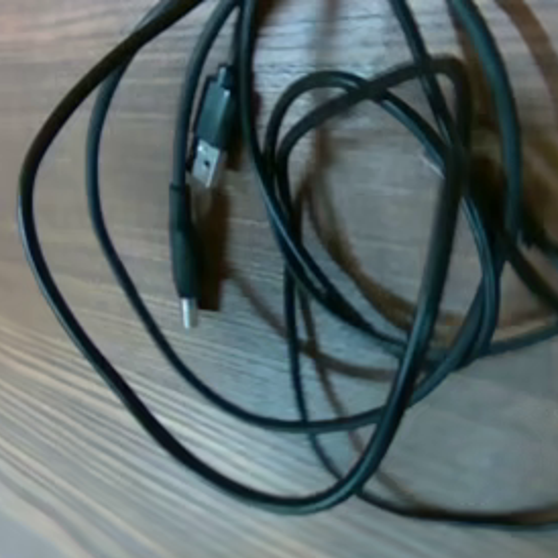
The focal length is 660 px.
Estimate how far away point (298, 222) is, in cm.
19.5
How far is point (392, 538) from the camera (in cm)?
22.0
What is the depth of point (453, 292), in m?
0.173
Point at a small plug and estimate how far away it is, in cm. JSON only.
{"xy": [218, 102], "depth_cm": 19.3}
